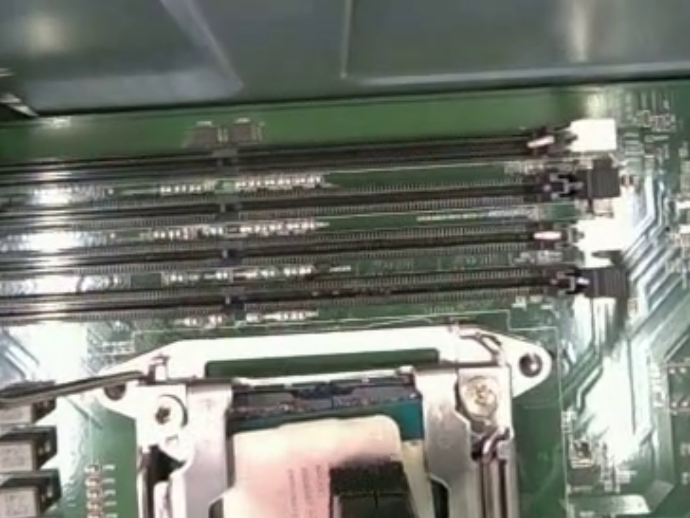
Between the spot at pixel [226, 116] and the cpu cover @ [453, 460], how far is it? 9.1 centimeters
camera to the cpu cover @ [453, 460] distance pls 16.7 centimeters
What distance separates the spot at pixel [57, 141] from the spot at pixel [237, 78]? 4.7 centimeters
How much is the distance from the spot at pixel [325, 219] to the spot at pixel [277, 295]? 2.0 centimeters
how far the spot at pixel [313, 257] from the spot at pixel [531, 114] 5.9 centimeters
